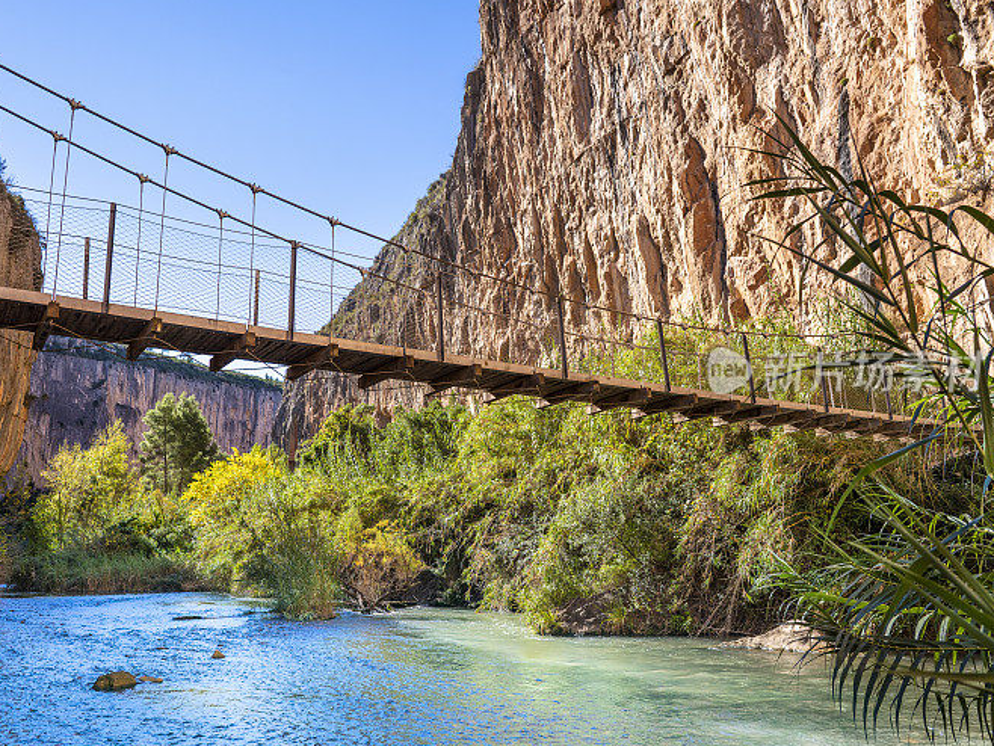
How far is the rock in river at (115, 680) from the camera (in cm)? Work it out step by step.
Edge pixels: (92, 686), (137, 680)
Real size ~ 40.0 cm
Size in the image = sqrt((137 - 92)**2 + (686 - 680)**2) = 45 px
Focal length ~ 840 px
Distance = focal length * real size / size in the image = 840 * 40.0 / 45 = 746.7 cm
